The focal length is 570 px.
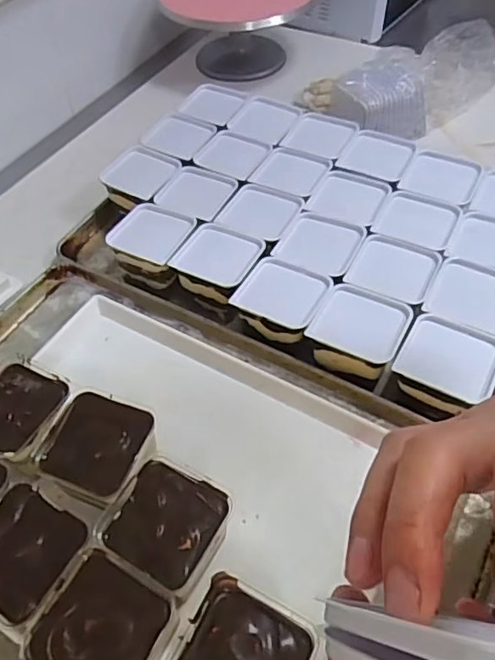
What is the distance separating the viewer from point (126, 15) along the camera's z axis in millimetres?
1083

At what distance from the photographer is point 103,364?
0.656m

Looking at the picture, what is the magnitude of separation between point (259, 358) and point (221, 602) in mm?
276

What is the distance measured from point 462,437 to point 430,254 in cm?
54.6

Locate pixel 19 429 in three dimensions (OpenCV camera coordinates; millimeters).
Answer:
(-217, 93, 538)

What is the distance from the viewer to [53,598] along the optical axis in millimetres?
438

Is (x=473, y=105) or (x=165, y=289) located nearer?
(x=165, y=289)

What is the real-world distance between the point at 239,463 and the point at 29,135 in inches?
31.21

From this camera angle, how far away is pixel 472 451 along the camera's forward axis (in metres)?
0.183

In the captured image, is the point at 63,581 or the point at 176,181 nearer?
the point at 63,581

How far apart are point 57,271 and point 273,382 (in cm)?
32.5

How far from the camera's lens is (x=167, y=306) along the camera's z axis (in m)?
0.700

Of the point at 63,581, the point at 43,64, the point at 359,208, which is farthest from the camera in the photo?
the point at 43,64

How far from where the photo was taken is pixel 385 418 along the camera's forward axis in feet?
1.993

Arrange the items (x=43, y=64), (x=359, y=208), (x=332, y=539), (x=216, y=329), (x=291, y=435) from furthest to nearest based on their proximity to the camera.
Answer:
1. (x=43, y=64)
2. (x=359, y=208)
3. (x=216, y=329)
4. (x=291, y=435)
5. (x=332, y=539)

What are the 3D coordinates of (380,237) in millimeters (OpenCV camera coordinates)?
(168, -118, 718)

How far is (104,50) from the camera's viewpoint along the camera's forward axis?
3.568ft

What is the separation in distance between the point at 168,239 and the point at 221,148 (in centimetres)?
20.9

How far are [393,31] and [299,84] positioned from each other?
11.46 inches

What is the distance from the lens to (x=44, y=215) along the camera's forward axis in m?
0.846

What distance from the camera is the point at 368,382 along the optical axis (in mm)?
622

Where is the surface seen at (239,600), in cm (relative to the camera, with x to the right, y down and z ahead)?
(-0.7, 20.8, 45.0)

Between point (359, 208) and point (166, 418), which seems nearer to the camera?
point (166, 418)
